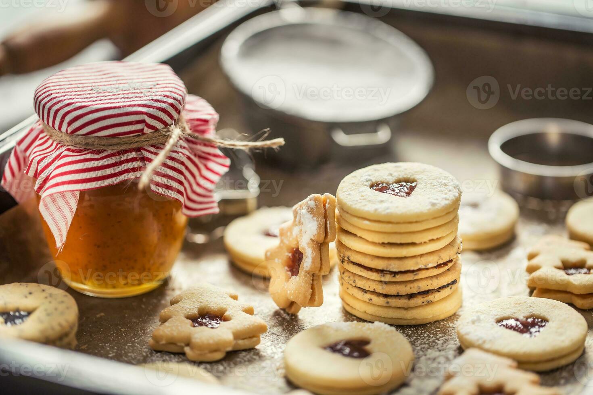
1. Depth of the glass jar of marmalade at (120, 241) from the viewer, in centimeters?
43.1 cm
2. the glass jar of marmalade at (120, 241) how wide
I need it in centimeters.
5.9 cm
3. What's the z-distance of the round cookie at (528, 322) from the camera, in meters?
0.407 m
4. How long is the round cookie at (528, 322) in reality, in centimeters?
5.1 cm
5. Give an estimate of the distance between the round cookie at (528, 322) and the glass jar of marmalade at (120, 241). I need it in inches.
6.8 in
